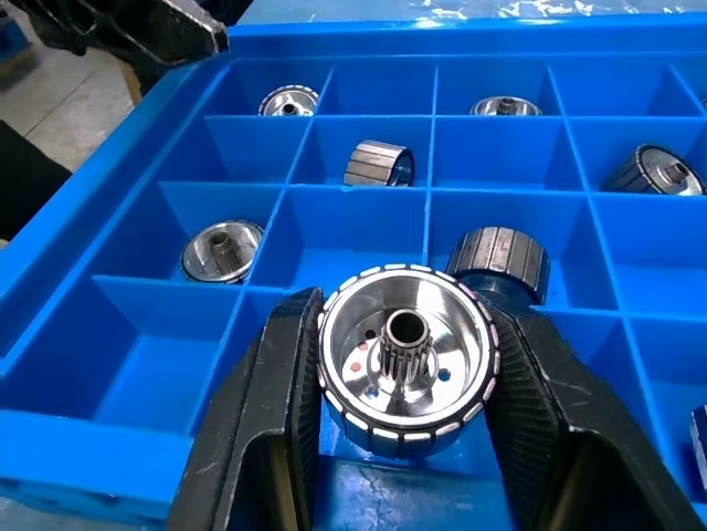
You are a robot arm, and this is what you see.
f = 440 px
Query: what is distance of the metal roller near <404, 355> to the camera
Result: roughly 7.9 centimeters
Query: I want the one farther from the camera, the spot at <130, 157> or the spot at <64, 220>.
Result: the spot at <130, 157>
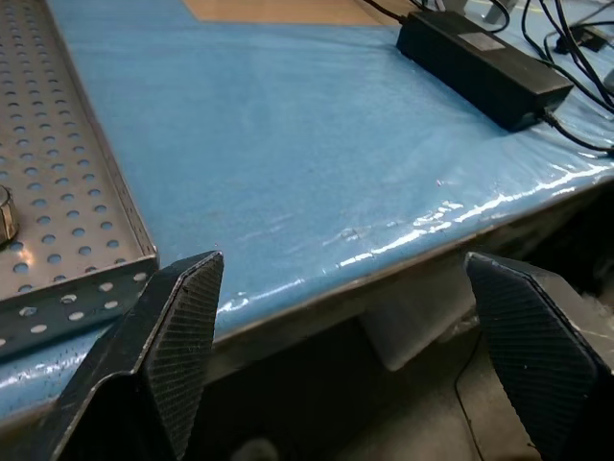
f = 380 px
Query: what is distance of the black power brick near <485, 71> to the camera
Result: roughly 40.2 centimeters
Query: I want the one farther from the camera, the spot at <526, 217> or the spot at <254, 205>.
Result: the spot at <526, 217>
